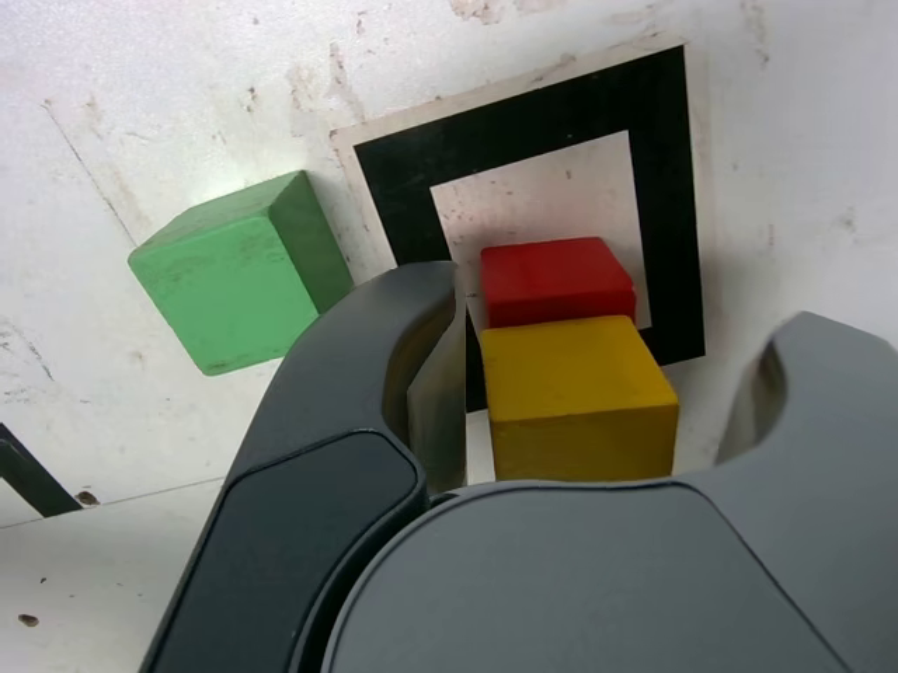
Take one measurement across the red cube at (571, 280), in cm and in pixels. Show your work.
Real size ≈ 4.1 cm
Edges: (482, 284), (630, 279)
Size in the image = √((630 - 482)² + (284 - 279)²) = 148 px
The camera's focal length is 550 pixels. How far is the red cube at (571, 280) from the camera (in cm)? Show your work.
Depth = focal length · real size / size in the image = 550 · 4.1 / 148 = 15.2 cm
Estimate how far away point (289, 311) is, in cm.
14.7
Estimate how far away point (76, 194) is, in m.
0.169
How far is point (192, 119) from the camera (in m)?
0.158
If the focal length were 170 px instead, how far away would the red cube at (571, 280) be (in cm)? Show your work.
Depth = focal length · real size / size in the image = 170 · 4.1 / 148 = 4.7 cm
